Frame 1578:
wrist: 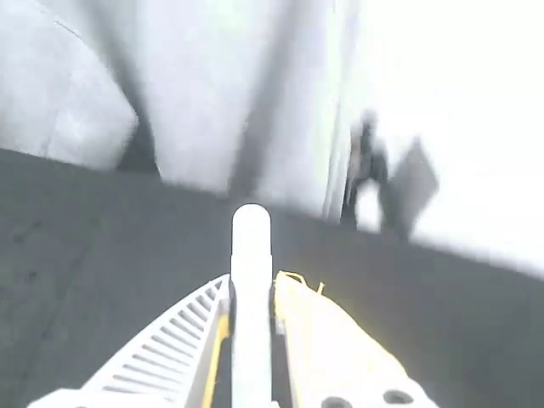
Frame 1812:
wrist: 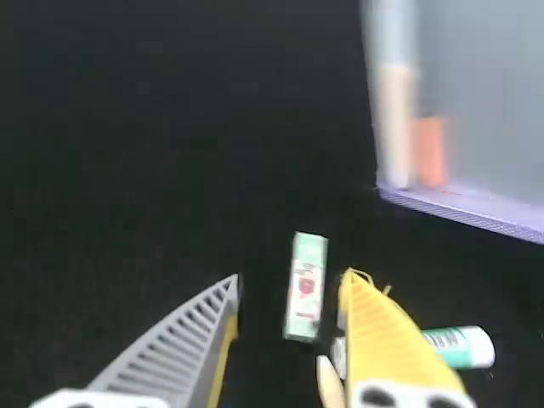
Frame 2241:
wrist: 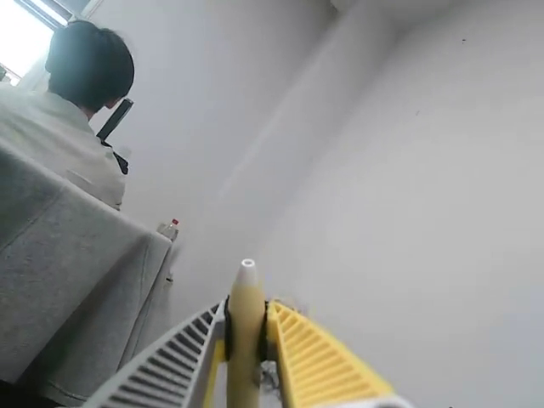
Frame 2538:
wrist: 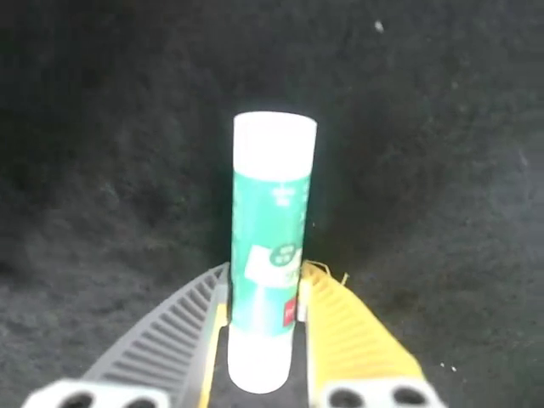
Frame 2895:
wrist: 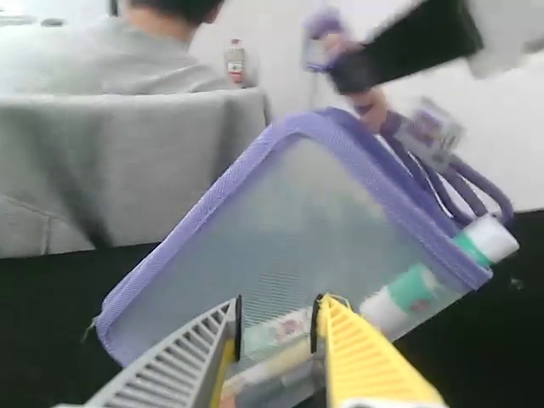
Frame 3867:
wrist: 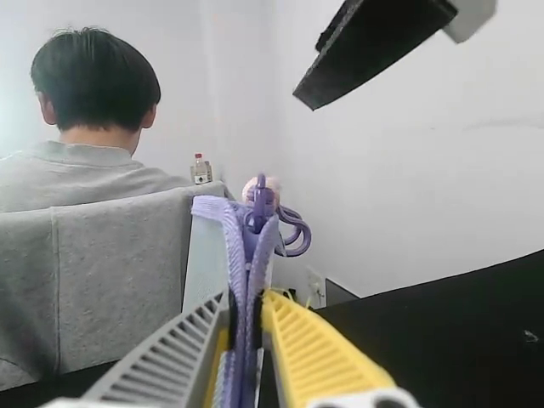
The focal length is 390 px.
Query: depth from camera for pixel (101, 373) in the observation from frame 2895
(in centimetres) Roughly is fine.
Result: about 34 cm
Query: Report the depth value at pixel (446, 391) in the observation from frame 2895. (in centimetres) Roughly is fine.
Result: about 33 cm
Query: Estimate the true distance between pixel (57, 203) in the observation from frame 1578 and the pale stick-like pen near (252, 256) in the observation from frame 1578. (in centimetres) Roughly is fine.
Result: about 27 cm
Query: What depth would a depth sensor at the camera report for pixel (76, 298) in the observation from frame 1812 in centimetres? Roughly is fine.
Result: about 21 cm
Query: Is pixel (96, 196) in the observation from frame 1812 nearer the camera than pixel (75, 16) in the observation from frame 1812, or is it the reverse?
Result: pixel (96, 196) in the observation from frame 1812
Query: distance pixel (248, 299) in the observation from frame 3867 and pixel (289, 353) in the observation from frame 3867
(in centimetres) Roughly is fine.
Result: about 4 cm
